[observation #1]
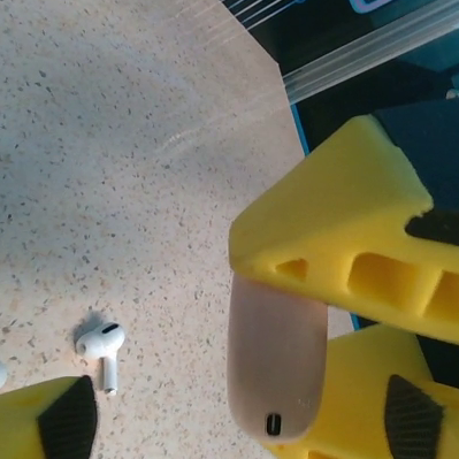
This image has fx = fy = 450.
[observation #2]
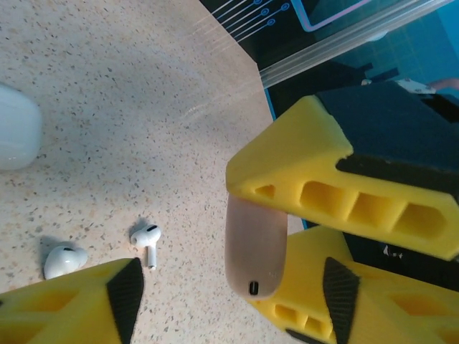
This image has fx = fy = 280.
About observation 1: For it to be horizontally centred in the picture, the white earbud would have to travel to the right.
